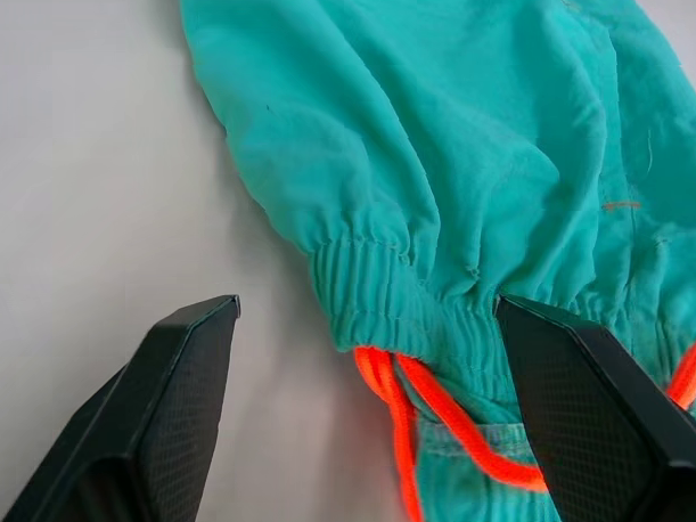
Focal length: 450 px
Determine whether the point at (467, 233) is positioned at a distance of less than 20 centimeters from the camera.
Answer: Yes.
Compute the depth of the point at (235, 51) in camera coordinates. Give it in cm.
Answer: Approx. 14.4 centimeters.
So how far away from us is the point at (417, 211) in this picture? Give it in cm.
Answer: Approx. 12.9 centimeters.
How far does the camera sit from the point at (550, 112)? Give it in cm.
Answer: Approx. 17.8 centimeters.
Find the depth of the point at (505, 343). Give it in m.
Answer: Approx. 0.094 meters.
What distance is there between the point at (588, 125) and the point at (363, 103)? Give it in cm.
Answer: Approx. 9.6 centimeters.
